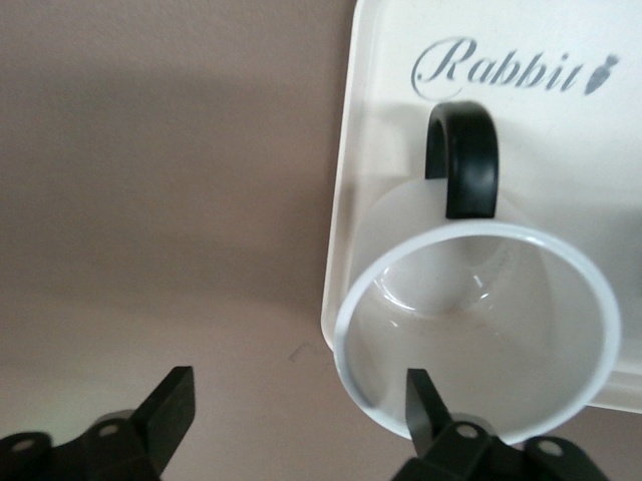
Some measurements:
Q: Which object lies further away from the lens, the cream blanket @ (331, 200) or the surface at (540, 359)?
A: Not in the image
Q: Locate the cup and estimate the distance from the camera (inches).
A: (480, 336), 7.8 inches
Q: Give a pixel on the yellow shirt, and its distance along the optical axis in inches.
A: Can't see any yellow shirt
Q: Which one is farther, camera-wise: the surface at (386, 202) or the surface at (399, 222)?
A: The surface at (386, 202)
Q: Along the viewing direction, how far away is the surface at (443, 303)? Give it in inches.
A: 8.7 inches
